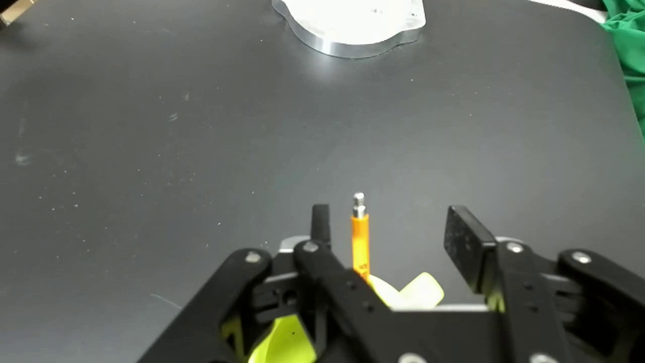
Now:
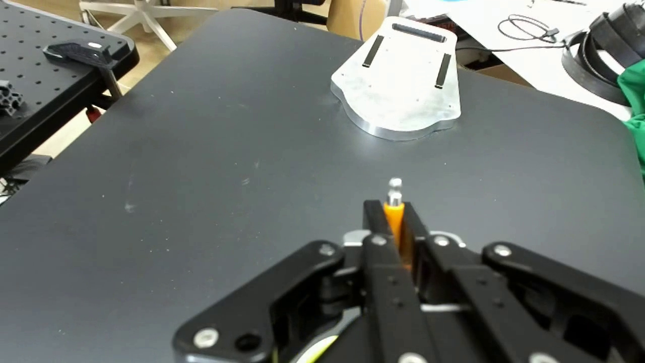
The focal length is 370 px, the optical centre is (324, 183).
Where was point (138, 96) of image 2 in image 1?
[28, 26]
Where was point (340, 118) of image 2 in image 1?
[287, 37]
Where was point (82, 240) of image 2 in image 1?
out of view
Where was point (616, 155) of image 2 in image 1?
[596, 59]
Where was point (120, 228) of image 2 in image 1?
[11, 186]
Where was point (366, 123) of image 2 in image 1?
[318, 39]
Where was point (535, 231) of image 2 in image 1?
[518, 145]
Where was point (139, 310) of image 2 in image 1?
[42, 283]
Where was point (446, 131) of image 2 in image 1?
[411, 44]
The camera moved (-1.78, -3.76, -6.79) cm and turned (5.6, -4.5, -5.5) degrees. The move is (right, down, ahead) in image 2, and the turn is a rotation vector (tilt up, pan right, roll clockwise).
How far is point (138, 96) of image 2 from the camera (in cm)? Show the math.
Same point in image 1: (28, 26)
Lens distortion: small
Without the rotation = (28, 26) rotated by (-5.6, 4.5, 5.5) degrees = (96, 51)
Disparity in y = 51 - 96 = -45 px
Pixels from centre = 51 - 183 = -132 px
Depth = (focal length * move down - pixels from centre * move ahead) / disparity = (370 * (-3.76) - (-132) * (-6.79)) / (-45) = (-1391.2 - 896.28) / (-45) = -2287.48 / (-45) = 50.8 cm
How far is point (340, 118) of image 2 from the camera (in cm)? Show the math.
Same point in image 1: (287, 37)
Lens distortion: small
Without the rotation = (287, 37) rotated by (-5.6, 4.5, 5.5) degrees = (329, 76)
Disparity in y = 76 - 118 = -42 px
Pixels from centre = 76 - 183 = -107 px
Depth = (focal length * move down - pixels from centre * move ahead) / disparity = (370 * (-3.76) - (-107) * (-6.79)) / (-42) = (-1391.2 - 726.53) / (-42) = -2117.73 / (-42) = 50.4 cm
